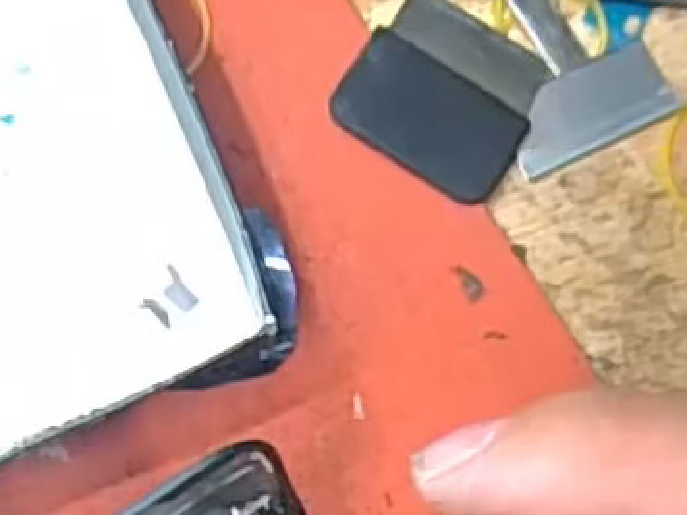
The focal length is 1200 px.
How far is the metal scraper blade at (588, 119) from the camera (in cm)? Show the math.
Opposite edges: (517, 164), (673, 88)
Real size ≈ 3.8 cm
Apparent size = √((673 − 517)² + (164 − 88)²) = 174 px
Depth = focal length × real size ÷ apparent size = 1200 × 3.8 ÷ 174 = 26.2 cm
